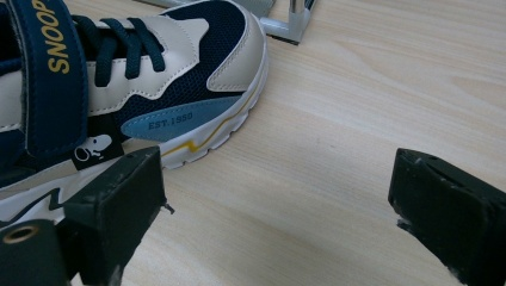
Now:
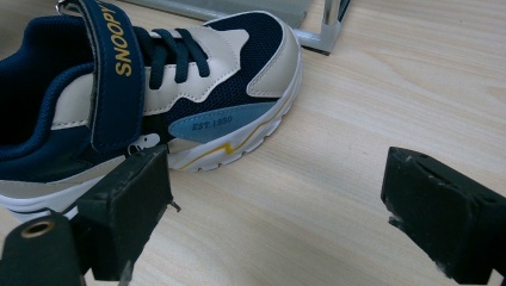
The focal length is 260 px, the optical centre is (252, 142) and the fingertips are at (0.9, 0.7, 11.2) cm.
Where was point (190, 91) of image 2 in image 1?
[143, 87]
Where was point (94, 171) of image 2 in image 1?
[39, 177]
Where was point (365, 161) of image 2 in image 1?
[333, 155]
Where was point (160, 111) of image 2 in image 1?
[110, 110]
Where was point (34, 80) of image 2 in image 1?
out of view
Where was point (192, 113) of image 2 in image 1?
[147, 111]
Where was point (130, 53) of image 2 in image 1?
[67, 47]
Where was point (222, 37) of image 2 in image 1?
[180, 27]
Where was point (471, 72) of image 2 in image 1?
[438, 61]
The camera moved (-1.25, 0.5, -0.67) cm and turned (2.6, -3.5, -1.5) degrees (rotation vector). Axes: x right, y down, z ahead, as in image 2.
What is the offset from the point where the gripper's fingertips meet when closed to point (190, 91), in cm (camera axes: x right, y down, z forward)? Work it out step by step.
Match in image 1: (143, 87)
Lens distortion: small
Corrected for the turn = (143, 87) rotated by (-2.6, 3.5, 1.5) degrees = (163, 98)
Disparity in x = 163 - 190 = -27 px
Pixels from centre = 163 - 252 = -89 px
Depth = (focal length · move right - pixels from centre · move ahead) / disparity = (260 · (-1.25) - (-89) · (-0.67)) / (-27) = (-325 - 59.63) / (-27) = -384.63 / (-27) = 14.2 cm
Right of the camera = (x - centre x) · depth / focal length = (190 - 252) · 14.2 / 260 = -3.4 cm
Down from the camera = (y - centre y) · depth / focal length = (91 - 142) · 14.2 / 260 = -2.8 cm
Offset = (right, down, depth) - fingertips = (-3.4, -2.8, 14.2) - (0.9, 0.7, 11.2) = (-4.3, -3.5, 3.0) cm
If I closed now, would that point be between the fingertips? no
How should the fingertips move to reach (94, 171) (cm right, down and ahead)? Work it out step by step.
Match in image 1: (39, 177)
Lens distortion: small
Corrected for the turn = (39, 177) rotated by (-2.6, 3.5, 1.5) degrees = (62, 182)
Disparity in x = 62 - 94 = -32 px
Pixels from centre = 62 - 252 = -190 px
Depth = (focal length · move right - pixels from centre · move ahead) / disparity = (260 · (-1.25) - (-190) · (-0.67)) / (-32) = (-325 - 127.3) / (-32) = -452.3 / (-32) = 14.1 cm
Right of the camera = (x - centre x) · depth / focal length = (94 - 252) · 14.1 / 260 = -8.6 cm
Down from the camera = (y - centre y) · depth / focal length = (171 - 142) · 14.1 / 260 = 1.6 cm
Offset = (right, down, depth) - fingertips = (-8.6, 1.6, 14.1) - (0.9, 0.7, 11.2) = (-9.5, 0.9, 2.9) cm
If I closed now, would that point be between the fingertips? no
